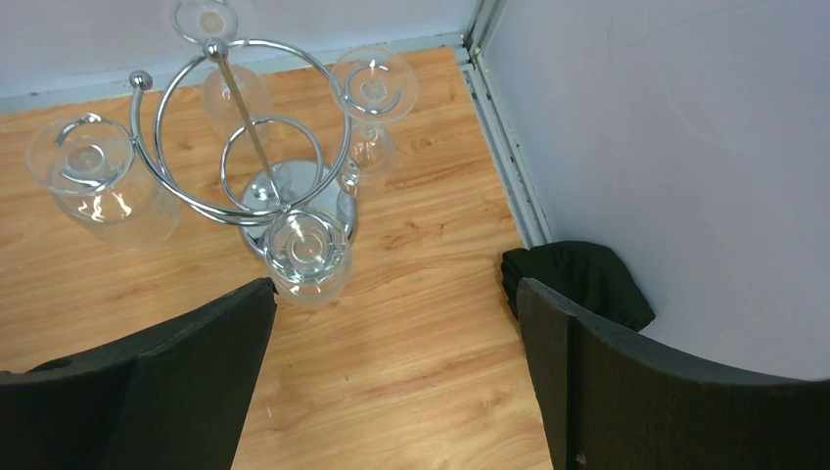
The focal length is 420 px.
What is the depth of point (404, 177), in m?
0.572
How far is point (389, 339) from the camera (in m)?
0.509
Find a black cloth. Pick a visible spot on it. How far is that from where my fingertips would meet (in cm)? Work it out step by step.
Where the fingertips would meet: at (394, 288), depth ≈ 14.9 cm
Black cloth: at (580, 268), depth ≈ 49.9 cm
Ahead = object depth − fingertip depth = 49.9 − 14.9 = 35.0 cm
Right of the fingertips ≈ 20.8 cm
Down from the fingertips ≈ 2.3 cm
Total distance = √(ahead² + right² + down²) = √(35.0² + 20.8² + 2.3²) = 40.8 cm
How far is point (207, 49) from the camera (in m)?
0.239
